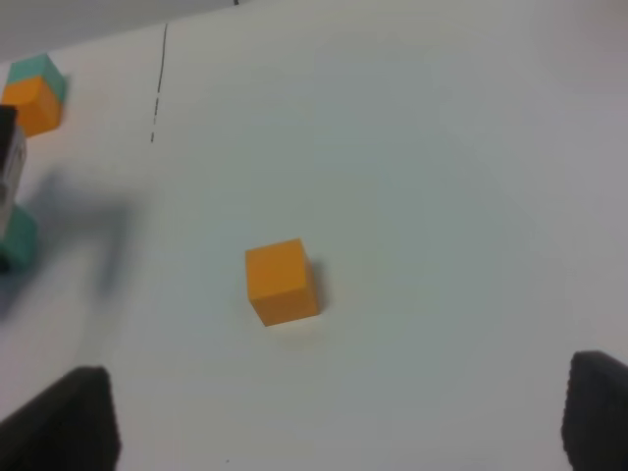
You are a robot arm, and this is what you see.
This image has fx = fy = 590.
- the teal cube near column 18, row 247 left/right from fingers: Left by 24.3 centimeters.
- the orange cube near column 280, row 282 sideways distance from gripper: Left by 2.4 centimeters.
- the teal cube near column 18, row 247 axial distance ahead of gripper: 34.9 centimeters.
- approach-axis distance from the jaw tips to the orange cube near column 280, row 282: 24.3 centimeters.
